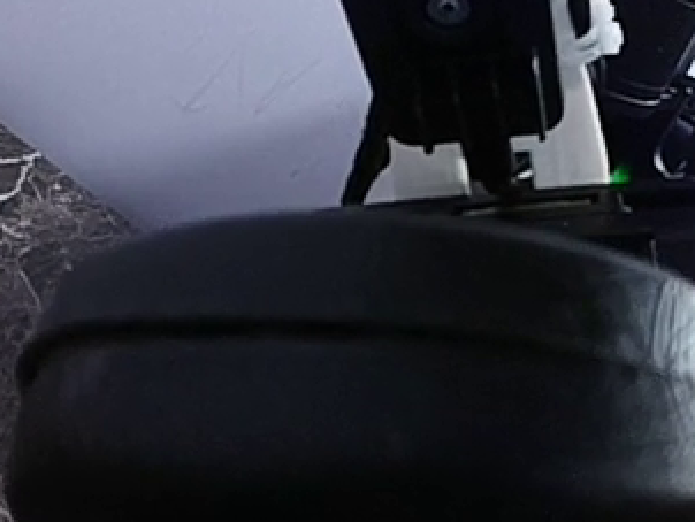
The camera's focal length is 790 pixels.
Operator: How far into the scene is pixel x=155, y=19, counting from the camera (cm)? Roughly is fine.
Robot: 72 cm.
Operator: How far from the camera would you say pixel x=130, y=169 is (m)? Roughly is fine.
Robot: 0.75 m.
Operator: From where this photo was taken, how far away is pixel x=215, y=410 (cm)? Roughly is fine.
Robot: 5 cm.
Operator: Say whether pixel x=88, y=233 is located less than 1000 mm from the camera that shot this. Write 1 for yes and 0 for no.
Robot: 1
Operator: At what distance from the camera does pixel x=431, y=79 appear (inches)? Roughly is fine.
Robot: 6 in.
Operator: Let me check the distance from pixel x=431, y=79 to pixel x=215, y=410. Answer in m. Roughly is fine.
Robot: 0.11 m.
